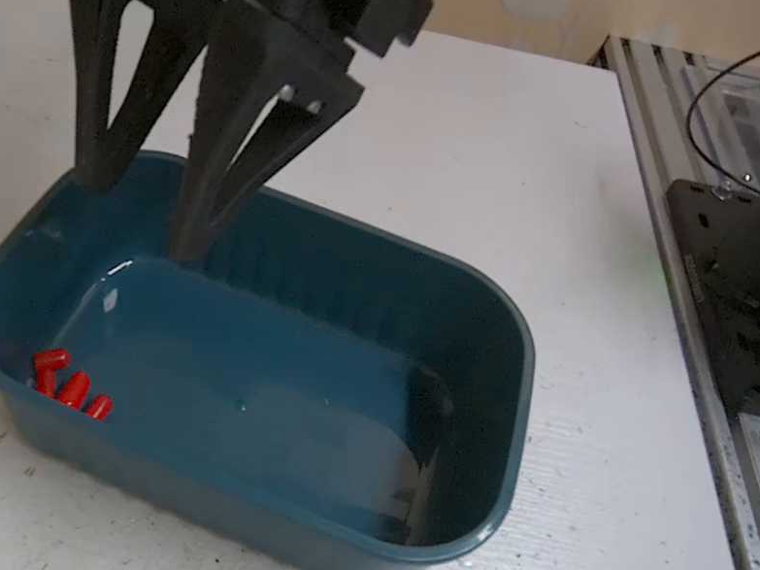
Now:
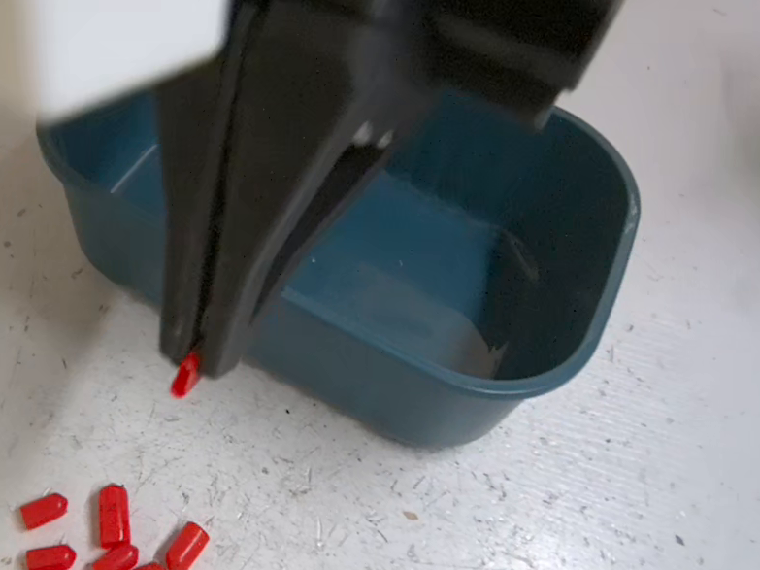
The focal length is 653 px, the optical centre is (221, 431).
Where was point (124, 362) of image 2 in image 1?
[53, 526]
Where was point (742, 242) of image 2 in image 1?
[619, 344]
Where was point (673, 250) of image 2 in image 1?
[560, 357]
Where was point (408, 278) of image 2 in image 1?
[322, 410]
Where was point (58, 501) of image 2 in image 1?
out of view
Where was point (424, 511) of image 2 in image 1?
out of view
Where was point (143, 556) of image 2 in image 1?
out of view
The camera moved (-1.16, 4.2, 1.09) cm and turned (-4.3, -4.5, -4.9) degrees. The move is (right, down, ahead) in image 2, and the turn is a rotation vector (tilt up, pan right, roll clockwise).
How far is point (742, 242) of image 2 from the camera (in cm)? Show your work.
In image 1: (619, 344)
Lens distortion: small, but non-square pixels can throw off triangulation
Depth by eye: about 36.4 cm
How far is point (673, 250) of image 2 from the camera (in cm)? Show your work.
In image 1: (560, 357)
Lens distortion: small, but non-square pixels can throw off triangulation
Depth by eye: about 35.7 cm
